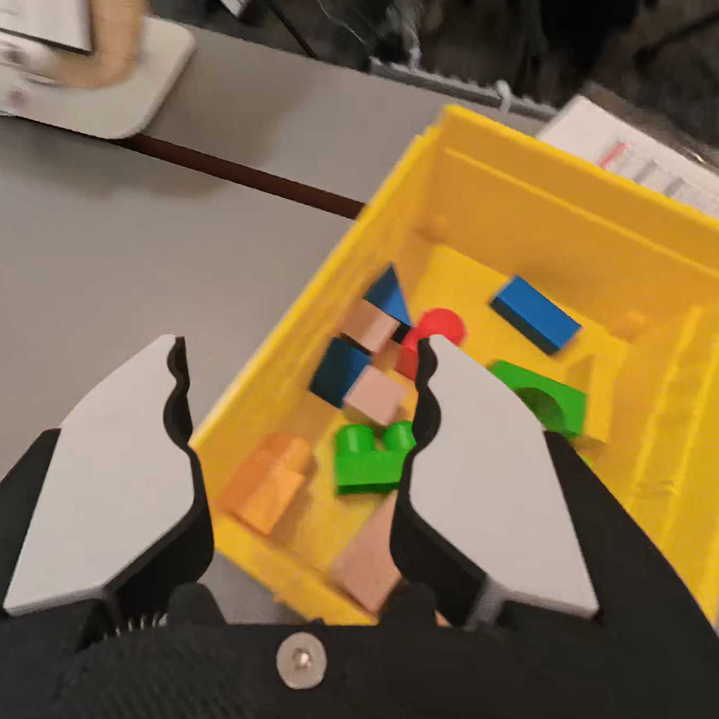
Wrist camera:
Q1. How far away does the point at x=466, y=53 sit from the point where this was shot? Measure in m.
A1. roughly 1.648 metres

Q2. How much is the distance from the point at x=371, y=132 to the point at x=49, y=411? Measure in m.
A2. roughly 0.361 metres

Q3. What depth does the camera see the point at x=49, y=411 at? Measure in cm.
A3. roughly 26.8 centimetres

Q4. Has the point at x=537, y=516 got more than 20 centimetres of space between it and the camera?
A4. no

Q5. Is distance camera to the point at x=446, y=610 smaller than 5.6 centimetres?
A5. no

